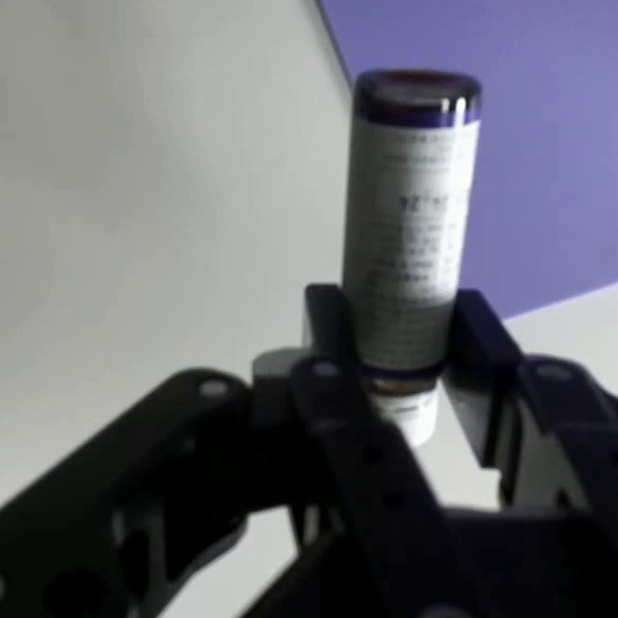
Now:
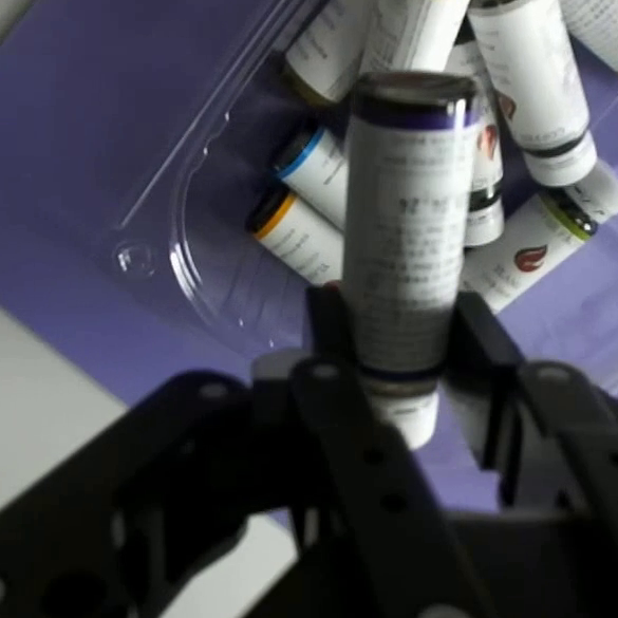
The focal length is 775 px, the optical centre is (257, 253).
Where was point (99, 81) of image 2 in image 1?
out of view
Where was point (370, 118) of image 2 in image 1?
moved
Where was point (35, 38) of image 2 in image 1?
out of view
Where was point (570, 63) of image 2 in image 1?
out of view
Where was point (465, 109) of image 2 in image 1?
moved
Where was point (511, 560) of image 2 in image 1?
on the gripper
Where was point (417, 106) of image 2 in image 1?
moved
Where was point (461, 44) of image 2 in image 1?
out of view
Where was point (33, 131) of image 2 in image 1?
out of view
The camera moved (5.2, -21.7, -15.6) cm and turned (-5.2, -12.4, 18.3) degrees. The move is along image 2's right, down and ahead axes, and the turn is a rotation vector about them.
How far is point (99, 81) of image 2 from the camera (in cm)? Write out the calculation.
Match in image 1: out of view, so can't triangulate
Depth: about 28.1 cm
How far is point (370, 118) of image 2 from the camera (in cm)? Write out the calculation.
Match in image 1: it moved, so can't triangulate
Depth: about 14.3 cm
